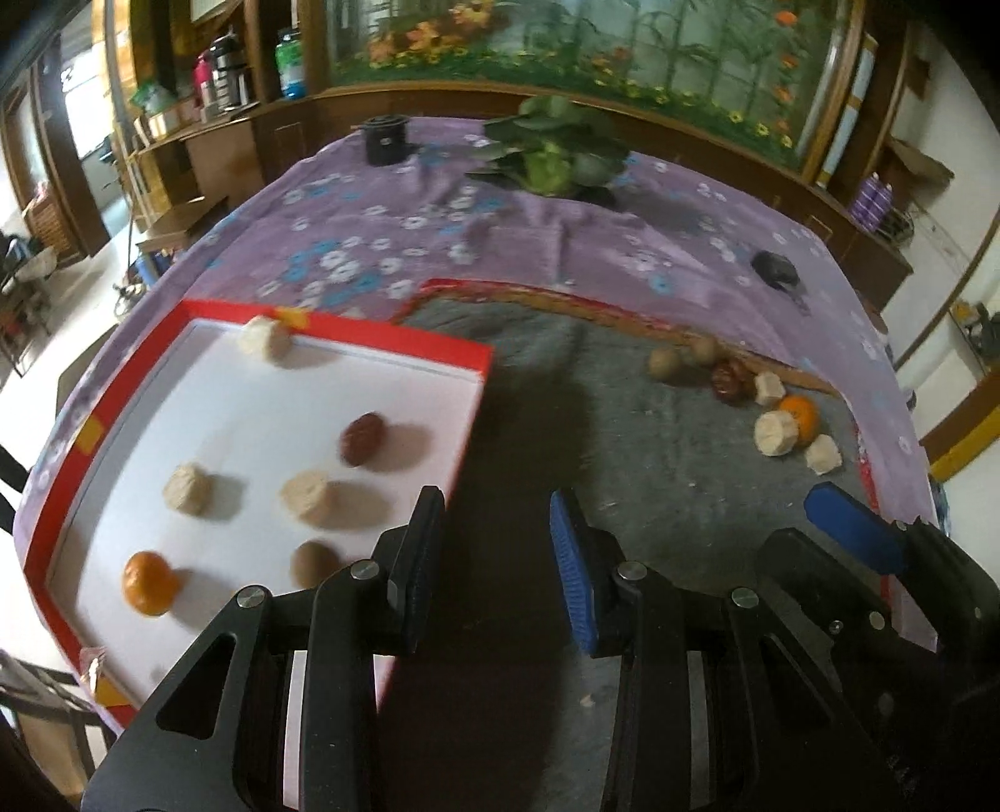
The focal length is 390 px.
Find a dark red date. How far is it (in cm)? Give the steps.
Pixel: (361, 431)
Endpoints: (348, 425), (378, 453)
Span in pixels = √((378 − 348)² + (453 − 425)²) = 41 px
True span ≈ 2.0 cm
Distance from the camera = focal length × true span ÷ span in pixels = 390 × 2.0 ÷ 41 = 19.0 cm
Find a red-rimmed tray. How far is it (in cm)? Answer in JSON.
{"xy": [388, 331], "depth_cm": 21.0}
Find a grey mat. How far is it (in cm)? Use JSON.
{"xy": [625, 450], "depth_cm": 20.8}
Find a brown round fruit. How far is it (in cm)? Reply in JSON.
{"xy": [316, 563], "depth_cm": 13.9}
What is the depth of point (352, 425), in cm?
18.1
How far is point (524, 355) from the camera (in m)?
0.238
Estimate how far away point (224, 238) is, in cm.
31.3
